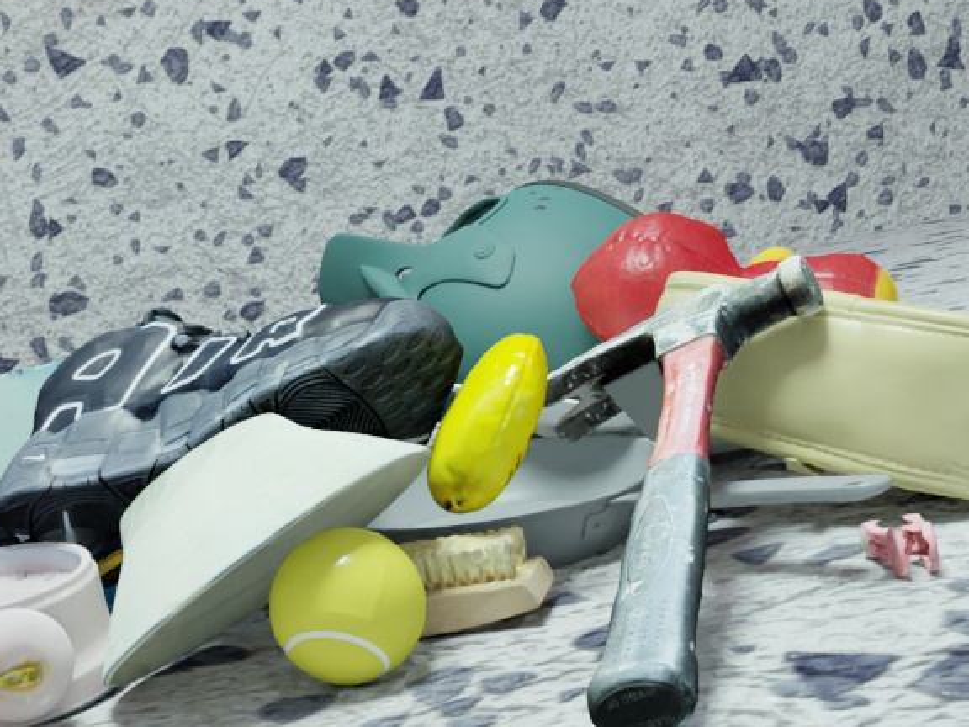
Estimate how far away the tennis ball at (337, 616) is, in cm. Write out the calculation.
Edge pixels: (268, 606), (426, 606)
Physical span ≈ 6.6 cm
Apparent span = 426 − 268 = 158 px
Focal length ≈ 1540 px
Depth = focal length × physical span / apparent span = 1540 × 6.6 / 158 = 64.3 cm
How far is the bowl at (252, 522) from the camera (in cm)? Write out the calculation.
Edge pixels: (109, 687), (415, 443)
Physical span ≈ 17.5 cm
Apparent span = √((415 − 109)² + (687 − 443)²) = 391 px
Depth = focal length × physical span / apparent span = 1540 × 17.5 / 391 = 68.9 cm
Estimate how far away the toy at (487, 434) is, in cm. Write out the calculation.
Edge pixels: (533, 335), (445, 510)
Physical span ≈ 9.3 cm
Apparent span = √((533 − 445)² + (510 − 335)²) = 196 px
Depth = focal length × physical span / apparent span = 1540 × 9.3 / 196 = 73.1 cm
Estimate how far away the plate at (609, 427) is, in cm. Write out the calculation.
Edge pixels: (455, 386), (743, 449)
Physical span ≈ 18.9 cm
Apparent span = √((743 − 455)² + (449 − 386)²) = 295 px
Depth = focal length × physical span / apparent span = 1540 × 18.9 / 295 = 98.7 cm
